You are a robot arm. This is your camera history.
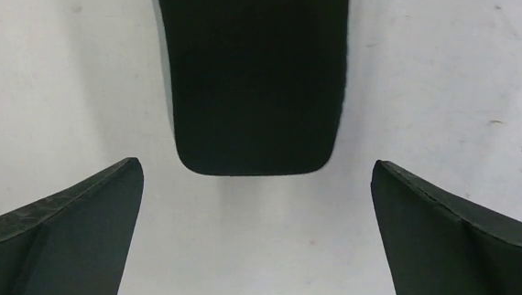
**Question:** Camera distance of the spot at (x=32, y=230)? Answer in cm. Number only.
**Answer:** 8.3

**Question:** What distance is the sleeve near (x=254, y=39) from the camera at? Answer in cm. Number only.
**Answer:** 18.8

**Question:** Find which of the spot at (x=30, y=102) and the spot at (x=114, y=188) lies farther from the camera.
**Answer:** spot at (x=30, y=102)

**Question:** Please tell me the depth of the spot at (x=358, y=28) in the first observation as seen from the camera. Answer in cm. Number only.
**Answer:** 18.6

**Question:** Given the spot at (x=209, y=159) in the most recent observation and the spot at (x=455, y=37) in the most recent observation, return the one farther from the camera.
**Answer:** spot at (x=209, y=159) in the most recent observation

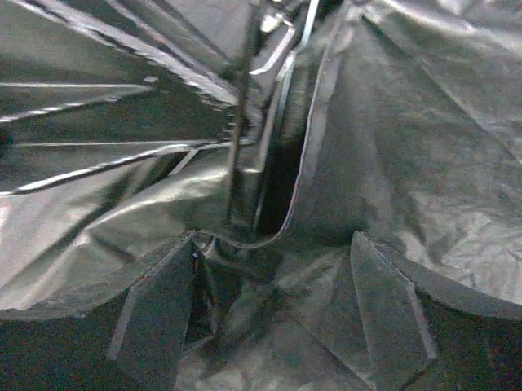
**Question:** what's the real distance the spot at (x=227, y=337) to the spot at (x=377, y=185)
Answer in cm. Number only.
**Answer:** 9.8

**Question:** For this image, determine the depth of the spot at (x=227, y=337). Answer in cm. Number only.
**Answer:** 16.6

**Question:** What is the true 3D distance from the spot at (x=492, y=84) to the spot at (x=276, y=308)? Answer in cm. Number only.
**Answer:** 13.1

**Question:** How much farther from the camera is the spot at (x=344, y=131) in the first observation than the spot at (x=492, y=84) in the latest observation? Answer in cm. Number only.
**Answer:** 8.9

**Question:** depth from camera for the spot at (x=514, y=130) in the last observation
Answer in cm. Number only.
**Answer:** 13.5

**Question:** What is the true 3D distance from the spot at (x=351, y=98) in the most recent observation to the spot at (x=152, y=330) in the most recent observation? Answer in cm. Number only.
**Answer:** 11.1

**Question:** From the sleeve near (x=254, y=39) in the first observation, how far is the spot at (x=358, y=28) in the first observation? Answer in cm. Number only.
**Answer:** 5.0

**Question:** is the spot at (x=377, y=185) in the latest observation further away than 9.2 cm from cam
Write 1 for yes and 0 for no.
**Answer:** 1

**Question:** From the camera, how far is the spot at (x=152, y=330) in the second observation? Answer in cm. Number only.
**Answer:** 9.3

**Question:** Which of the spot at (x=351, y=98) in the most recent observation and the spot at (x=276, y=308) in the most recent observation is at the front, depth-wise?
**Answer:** spot at (x=351, y=98) in the most recent observation

